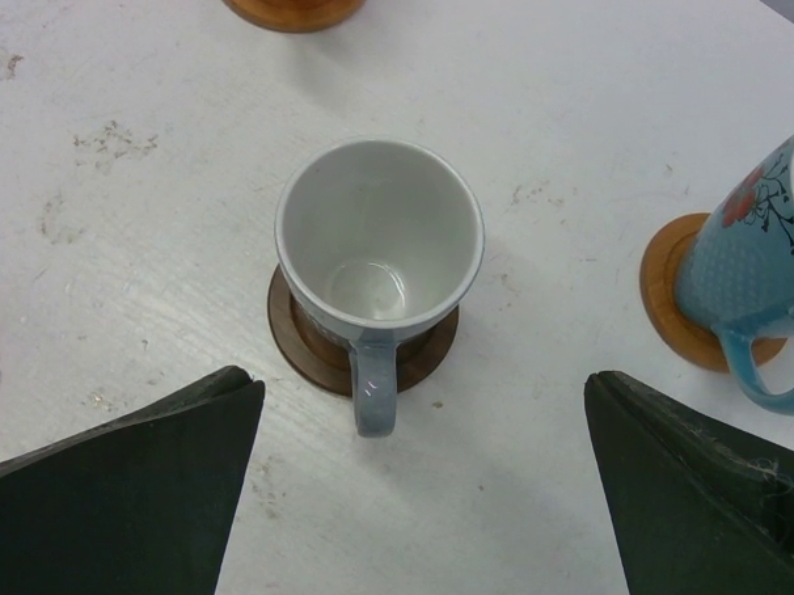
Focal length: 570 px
**Question:** Facing the camera, which way do I nudge the light blue ceramic mug at [785, 252] so it gets nearer the small grey ceramic mug at [380, 216], my left or right?
**Answer:** right

**Question:** Mirror the photo across its vertical centre line. From the light blue ceramic mug at [785, 252], which way is the small grey ceramic mug at [380, 216] now, right or left?
**Answer:** right

